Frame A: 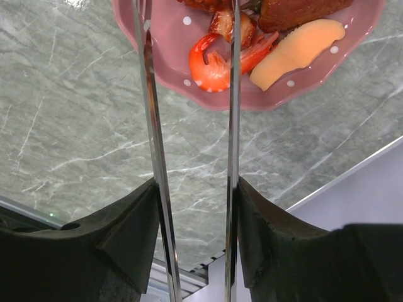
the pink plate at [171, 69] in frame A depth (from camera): 21.0 centimetres.
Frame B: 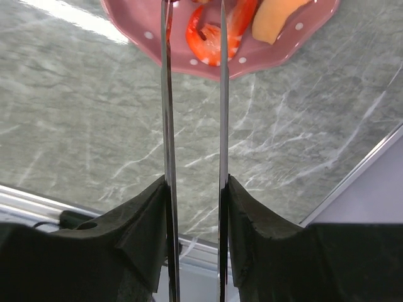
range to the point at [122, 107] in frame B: 26.9 centimetres.
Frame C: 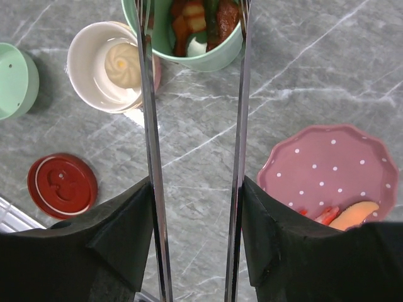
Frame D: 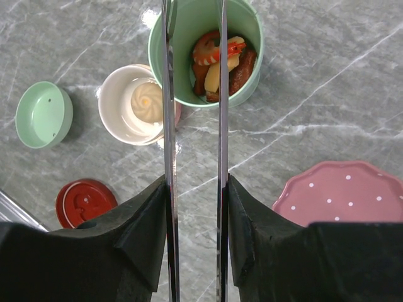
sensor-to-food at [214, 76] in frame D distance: 30.2 centimetres.
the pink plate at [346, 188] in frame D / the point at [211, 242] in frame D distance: 22.9 centimetres.
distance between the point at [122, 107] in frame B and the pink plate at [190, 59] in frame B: 9.7 centimetres.
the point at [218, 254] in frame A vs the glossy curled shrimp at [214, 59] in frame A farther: The point at [218, 254] in frame A.
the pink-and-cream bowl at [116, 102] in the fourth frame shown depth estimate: 37.9 centimetres.
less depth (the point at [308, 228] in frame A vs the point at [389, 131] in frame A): The point at [308, 228] in frame A.
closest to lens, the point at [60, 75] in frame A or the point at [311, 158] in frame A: The point at [60, 75] in frame A.
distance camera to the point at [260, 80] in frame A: 21.4 centimetres.
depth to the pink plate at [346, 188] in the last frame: 35.5 centimetres.
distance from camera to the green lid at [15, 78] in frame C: 38.1 centimetres.
